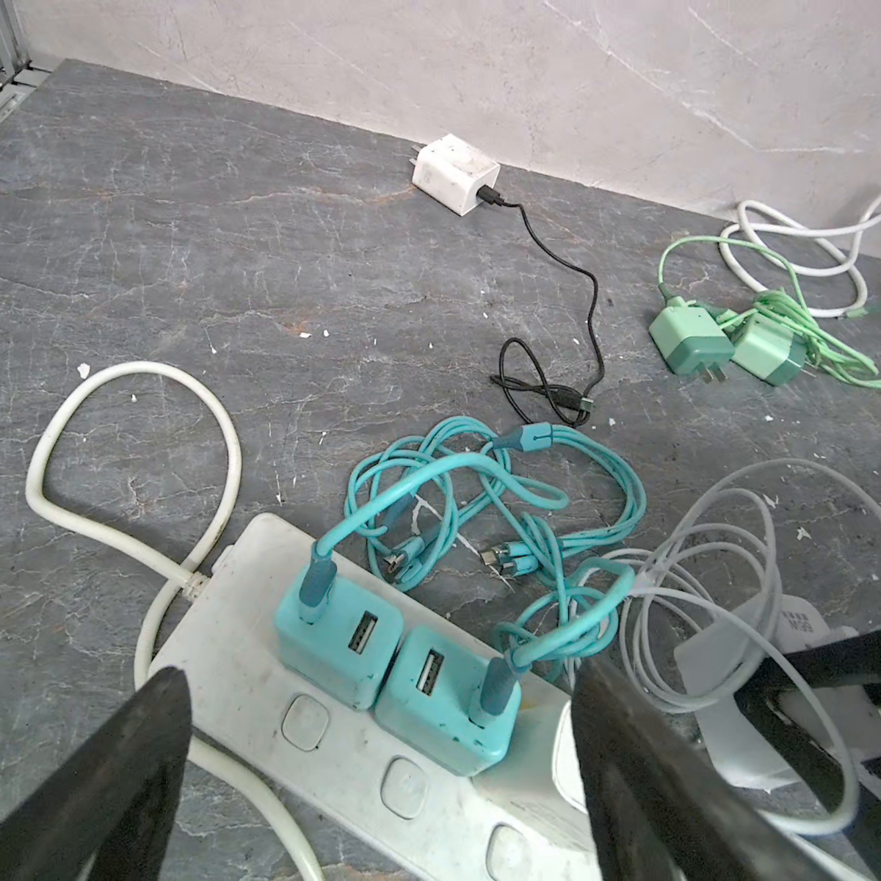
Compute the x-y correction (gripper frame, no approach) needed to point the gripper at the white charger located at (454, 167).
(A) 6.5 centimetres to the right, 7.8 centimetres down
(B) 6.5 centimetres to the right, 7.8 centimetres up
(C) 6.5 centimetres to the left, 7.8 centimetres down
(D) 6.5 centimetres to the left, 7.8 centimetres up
B
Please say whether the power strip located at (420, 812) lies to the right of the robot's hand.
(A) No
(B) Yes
B
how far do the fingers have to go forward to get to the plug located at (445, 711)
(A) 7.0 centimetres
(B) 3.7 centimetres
B
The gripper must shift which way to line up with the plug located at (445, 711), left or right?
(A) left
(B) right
B
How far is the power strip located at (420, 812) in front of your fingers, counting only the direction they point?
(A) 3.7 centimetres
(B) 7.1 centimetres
A
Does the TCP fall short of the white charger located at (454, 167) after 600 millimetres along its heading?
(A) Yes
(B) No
B
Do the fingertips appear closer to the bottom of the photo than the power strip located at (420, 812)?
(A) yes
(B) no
B
